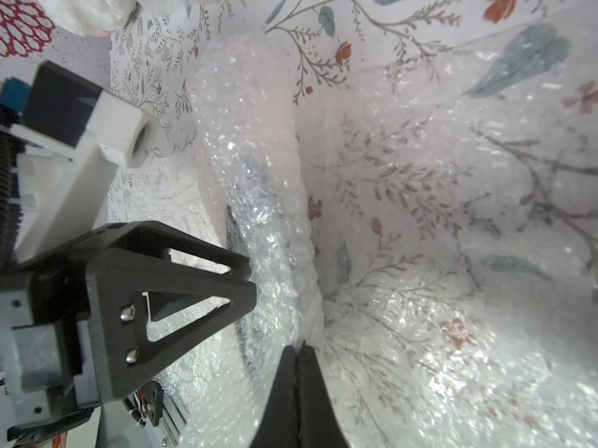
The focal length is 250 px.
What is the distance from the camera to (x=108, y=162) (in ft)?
0.430

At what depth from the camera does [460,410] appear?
0.124 meters

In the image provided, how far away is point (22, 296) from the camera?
8.9 cm

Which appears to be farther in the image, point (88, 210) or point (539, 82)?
point (88, 210)

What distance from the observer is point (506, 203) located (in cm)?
10.8

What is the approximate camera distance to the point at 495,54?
0.108 metres

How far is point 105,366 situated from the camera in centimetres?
10.4

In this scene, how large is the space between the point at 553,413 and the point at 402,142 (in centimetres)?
12.7

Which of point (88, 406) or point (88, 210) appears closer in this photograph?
point (88, 406)

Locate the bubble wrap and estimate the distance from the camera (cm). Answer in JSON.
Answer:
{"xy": [448, 232], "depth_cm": 12.3}

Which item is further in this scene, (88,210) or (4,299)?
(88,210)

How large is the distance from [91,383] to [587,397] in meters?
0.194

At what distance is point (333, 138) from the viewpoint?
0.165m

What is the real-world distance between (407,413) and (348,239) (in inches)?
3.78

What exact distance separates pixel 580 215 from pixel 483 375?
75mm

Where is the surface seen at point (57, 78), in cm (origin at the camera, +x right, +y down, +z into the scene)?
(-10.9, -6.1, 11.2)

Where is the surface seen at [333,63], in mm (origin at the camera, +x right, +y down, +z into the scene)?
(23, -98, 162)

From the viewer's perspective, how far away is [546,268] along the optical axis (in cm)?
10.1
